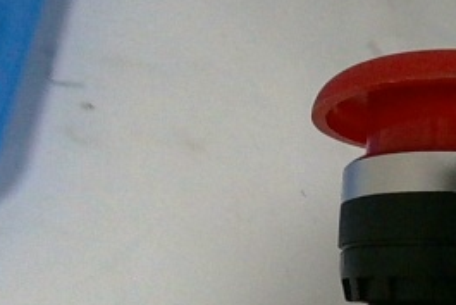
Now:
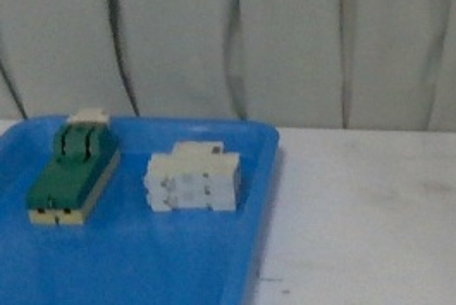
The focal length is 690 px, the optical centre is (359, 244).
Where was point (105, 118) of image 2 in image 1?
out of view
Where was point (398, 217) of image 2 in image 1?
out of view
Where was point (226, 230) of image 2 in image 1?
out of view
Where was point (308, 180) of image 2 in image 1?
out of view
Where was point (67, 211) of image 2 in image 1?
out of view
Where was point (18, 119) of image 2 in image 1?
out of view
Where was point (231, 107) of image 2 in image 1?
out of view
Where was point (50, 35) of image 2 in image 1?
out of view
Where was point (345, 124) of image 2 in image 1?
out of view
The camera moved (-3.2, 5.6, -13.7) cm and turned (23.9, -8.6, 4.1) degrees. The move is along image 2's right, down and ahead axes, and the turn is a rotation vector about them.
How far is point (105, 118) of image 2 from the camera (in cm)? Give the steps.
In image 1: out of view, so can't triangulate
Depth ≈ 64.1 cm
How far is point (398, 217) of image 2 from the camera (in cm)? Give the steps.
In image 1: out of view, so can't triangulate
Depth ≈ 60.7 cm
